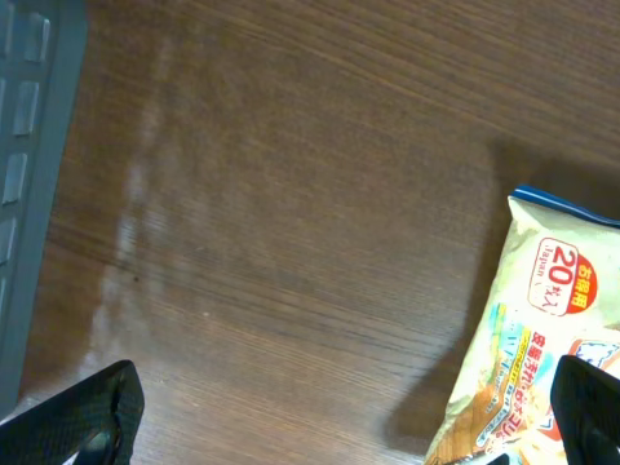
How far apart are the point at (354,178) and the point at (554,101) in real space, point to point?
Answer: 123 millimetres
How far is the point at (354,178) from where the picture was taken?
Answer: 253 millimetres
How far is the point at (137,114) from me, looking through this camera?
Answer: 266 millimetres
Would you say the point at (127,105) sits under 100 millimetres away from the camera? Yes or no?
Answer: no
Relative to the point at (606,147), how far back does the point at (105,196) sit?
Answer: 54 millimetres
